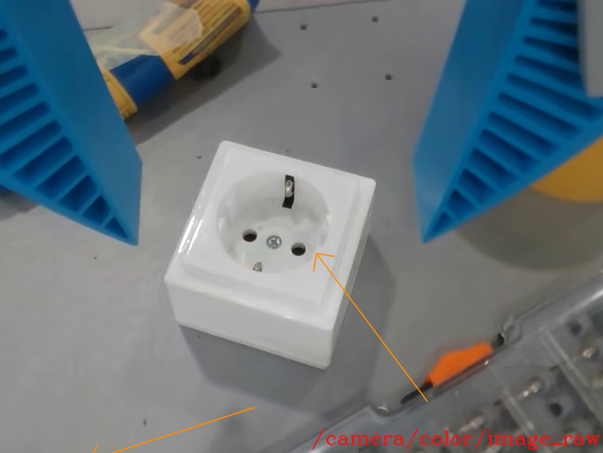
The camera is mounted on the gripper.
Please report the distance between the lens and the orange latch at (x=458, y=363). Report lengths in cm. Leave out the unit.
25.5
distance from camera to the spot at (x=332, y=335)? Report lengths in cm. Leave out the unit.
24.3
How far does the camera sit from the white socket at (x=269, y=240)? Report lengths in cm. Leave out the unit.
26.1
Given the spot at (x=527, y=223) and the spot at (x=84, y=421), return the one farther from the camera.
spot at (x=527, y=223)
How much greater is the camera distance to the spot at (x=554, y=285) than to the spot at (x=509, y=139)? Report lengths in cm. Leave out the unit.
17.5
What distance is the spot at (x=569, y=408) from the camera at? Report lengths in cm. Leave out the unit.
25.1
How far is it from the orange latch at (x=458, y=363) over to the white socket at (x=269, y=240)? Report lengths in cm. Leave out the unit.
8.2
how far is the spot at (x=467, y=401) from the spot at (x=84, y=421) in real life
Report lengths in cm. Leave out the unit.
14.1
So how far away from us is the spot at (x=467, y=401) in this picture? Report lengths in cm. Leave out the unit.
25.0
